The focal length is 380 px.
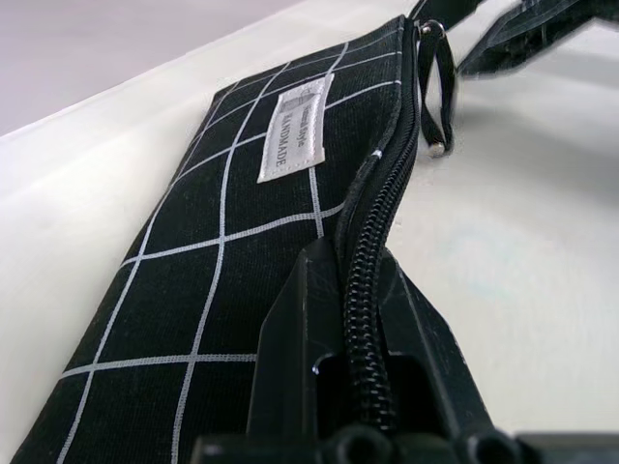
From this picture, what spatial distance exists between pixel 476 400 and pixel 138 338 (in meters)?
0.097

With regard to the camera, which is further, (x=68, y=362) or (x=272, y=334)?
(x=68, y=362)

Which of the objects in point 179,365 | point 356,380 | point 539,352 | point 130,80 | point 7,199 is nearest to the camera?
point 356,380

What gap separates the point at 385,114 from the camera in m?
0.118

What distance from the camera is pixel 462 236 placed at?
0.180 m

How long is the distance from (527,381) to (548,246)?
2.87 inches

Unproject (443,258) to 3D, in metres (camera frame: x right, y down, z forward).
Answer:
(0.060, 0.011, 0.170)

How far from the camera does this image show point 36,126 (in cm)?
24.7

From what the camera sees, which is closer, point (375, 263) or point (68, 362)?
point (375, 263)

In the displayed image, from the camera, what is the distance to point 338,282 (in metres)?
0.073

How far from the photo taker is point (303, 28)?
0.383 meters

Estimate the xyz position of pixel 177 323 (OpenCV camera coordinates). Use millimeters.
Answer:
(-39, 27, 112)

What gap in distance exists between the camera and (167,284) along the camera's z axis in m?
0.126

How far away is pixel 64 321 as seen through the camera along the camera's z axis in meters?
0.144

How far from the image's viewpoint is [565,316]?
15.1 centimetres

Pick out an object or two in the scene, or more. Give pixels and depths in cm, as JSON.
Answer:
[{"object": "small white label", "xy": [295, 130], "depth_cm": 14.7}]

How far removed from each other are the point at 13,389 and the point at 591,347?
0.205 metres

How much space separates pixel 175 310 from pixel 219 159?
79 mm
